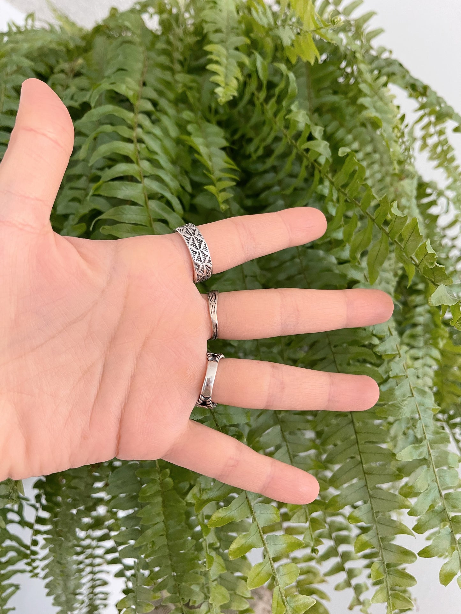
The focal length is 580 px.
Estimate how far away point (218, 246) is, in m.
0.213
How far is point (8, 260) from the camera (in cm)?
19.3
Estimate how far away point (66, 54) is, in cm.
25.7
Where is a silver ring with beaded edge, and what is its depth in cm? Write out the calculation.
Location: (209, 381)
Endpoints: (204, 406), (214, 353)
Apparent size = sqrt((214 - 204)**2 + (406 - 353)**2) = 54 px
Physical size ~ 2.0 cm
Depth = focal length * physical size / apparent size = 580 * 2.0 / 54 = 21.5 cm
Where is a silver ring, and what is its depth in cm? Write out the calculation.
Location: (197, 252)
Endpoints: (187, 224), (206, 279)
Apparent size = sqrt((206 - 187)**2 + (279 - 224)**2) = 58 px
Physical size ~ 2.1 cm
Depth = focal length * physical size / apparent size = 580 * 2.1 / 58 = 21.0 cm
